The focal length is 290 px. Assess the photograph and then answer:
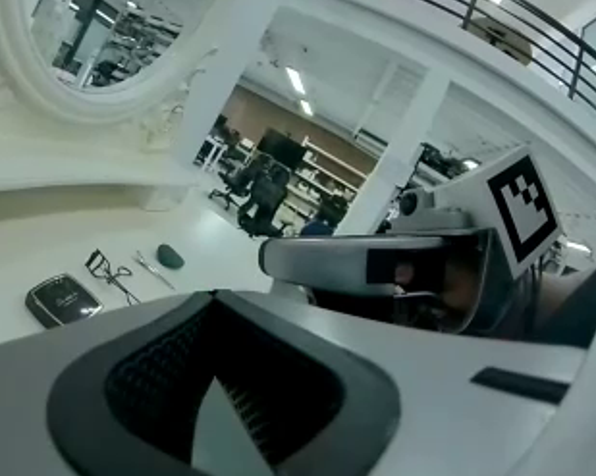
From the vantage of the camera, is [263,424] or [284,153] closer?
[263,424]

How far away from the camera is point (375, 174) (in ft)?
8.798

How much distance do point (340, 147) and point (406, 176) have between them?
2432 millimetres

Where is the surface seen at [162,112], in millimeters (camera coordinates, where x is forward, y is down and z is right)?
(578, -285, -305)

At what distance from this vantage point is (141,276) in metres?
0.409

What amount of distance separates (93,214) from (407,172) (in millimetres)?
2596

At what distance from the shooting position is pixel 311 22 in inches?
101.46

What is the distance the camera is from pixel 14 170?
0.231 m

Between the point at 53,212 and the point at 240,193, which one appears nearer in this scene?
the point at 53,212

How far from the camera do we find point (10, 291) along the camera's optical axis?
221 mm

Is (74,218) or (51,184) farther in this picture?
(74,218)

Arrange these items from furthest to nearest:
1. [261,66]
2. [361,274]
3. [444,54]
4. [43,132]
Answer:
[261,66], [444,54], [43,132], [361,274]

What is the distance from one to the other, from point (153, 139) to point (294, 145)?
4425 mm

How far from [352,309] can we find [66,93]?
0.464 m

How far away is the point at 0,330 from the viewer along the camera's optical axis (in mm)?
188

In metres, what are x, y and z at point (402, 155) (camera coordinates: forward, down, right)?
(2.590, -0.690, 0.945)

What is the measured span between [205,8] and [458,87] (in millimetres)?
2731

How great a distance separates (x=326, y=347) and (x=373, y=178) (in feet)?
9.033

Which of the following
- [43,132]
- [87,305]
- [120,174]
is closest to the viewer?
[87,305]

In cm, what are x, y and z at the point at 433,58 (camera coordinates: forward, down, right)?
(235.5, -150.7, 132.3)

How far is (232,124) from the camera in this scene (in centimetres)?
455.0

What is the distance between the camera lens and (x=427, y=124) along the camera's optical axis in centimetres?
250.0

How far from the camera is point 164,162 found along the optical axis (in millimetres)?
676
